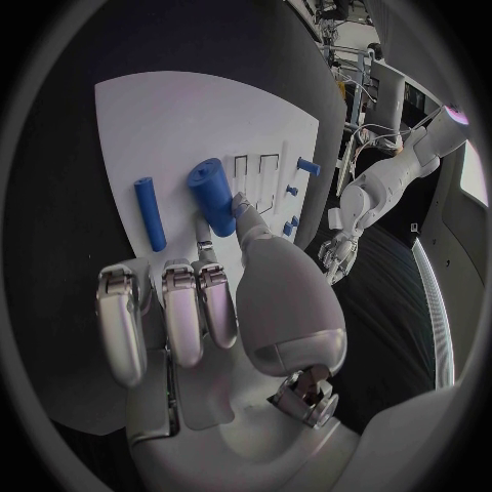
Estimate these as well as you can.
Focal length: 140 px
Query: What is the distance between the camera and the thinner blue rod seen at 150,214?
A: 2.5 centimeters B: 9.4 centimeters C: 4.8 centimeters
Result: B
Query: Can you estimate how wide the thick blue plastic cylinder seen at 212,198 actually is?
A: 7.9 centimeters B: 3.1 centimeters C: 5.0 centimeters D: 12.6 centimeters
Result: B
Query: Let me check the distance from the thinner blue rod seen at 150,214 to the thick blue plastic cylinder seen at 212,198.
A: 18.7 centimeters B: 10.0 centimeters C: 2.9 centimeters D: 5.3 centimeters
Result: D
